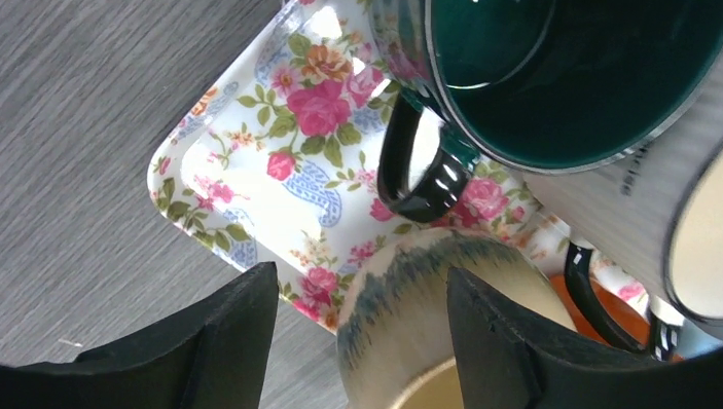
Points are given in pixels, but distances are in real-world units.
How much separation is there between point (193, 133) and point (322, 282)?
0.321 feet

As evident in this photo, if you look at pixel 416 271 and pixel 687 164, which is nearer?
pixel 687 164

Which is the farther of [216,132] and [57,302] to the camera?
[57,302]

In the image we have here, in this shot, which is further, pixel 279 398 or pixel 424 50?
pixel 279 398

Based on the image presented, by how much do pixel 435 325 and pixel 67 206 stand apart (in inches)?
6.45

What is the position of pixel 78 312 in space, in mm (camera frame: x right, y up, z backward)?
(-138, -53, -216)

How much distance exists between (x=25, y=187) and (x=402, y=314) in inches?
6.49

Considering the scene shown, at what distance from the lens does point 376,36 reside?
0.175 metres

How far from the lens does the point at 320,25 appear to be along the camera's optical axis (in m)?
0.178

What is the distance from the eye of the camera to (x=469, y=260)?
6.70 inches

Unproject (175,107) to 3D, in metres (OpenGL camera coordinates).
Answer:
(-0.076, 0.040, -0.184)

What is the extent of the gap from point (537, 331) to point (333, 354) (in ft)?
0.623

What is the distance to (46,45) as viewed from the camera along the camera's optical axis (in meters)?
0.166

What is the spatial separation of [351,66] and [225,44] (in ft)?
0.165

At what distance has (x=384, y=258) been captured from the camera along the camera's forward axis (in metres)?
0.188

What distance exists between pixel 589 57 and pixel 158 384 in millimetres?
166

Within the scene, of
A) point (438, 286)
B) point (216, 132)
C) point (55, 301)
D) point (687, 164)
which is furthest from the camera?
point (55, 301)

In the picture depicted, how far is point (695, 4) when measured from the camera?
12.7cm

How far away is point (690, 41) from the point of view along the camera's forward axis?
0.417 feet

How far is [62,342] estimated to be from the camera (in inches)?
8.72

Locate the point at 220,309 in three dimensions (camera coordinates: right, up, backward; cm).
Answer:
(-3.2, -2.4, -10.0)

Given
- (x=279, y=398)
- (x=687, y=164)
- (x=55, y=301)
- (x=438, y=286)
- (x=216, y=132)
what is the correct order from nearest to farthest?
1. (x=687, y=164)
2. (x=438, y=286)
3. (x=216, y=132)
4. (x=55, y=301)
5. (x=279, y=398)

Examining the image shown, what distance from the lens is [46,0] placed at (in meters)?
0.161
